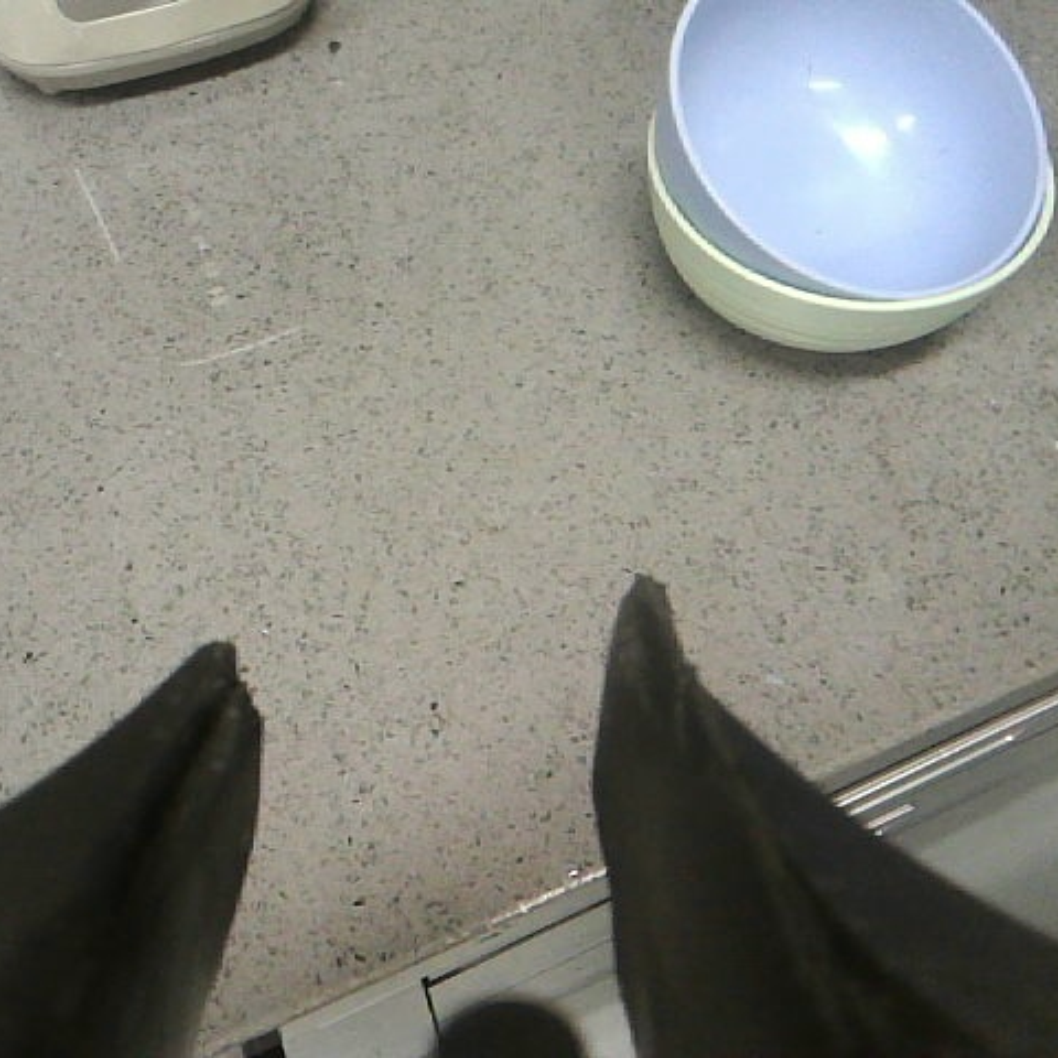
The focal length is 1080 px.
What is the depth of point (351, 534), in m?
0.363
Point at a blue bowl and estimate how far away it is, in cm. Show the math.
Position in the image: (854, 144)
Opposite edges: (657, 149), (1045, 149)
Apparent span = 1045 - 657 = 388 px
Physical span ≈ 13.6 cm
Depth = focal length * physical span / apparent span = 1080 * 13.6 / 388 = 37.9 cm
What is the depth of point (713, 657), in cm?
33.9
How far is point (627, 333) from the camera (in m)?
0.403
